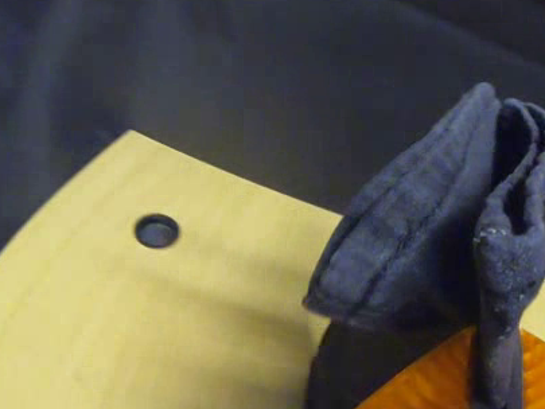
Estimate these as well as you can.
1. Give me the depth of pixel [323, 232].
55.0 cm
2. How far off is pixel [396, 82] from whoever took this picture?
36.5 cm
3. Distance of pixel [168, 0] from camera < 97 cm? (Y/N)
Y
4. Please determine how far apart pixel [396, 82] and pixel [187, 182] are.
34.9 cm
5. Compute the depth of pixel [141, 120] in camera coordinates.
57.3 cm
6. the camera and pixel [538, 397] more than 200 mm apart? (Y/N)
N
